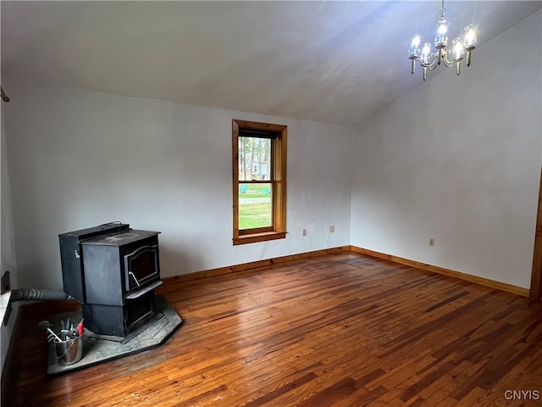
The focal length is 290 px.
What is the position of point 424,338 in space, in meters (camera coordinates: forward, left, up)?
(2.40, -1.26, -1.11)

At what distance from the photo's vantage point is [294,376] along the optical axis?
195 centimetres

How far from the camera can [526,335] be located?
246 centimetres

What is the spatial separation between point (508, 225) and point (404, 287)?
1400mm

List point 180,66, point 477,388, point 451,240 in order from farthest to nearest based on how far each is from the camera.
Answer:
point 451,240
point 180,66
point 477,388

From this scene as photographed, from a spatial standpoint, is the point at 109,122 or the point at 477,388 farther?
the point at 109,122

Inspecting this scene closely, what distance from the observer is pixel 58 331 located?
243 cm

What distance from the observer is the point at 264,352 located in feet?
7.27

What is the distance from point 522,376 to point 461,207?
7.71 feet

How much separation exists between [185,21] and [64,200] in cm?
208

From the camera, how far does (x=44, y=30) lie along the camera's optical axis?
2203mm

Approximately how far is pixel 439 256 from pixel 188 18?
414 cm

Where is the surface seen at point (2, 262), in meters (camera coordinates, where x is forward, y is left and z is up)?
(2.10, 1.93, -0.42)

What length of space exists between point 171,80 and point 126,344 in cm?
252

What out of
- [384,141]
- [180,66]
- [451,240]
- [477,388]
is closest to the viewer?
[477,388]

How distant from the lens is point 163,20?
231cm

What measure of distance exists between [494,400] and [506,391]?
15cm

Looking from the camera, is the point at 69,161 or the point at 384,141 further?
the point at 384,141

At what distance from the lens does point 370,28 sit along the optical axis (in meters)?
2.86

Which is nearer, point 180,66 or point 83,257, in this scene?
point 83,257

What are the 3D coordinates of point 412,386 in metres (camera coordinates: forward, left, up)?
(1.85, -0.90, -1.16)

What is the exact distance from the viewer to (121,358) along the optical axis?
2.14m

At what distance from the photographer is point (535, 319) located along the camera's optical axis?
8.96 ft
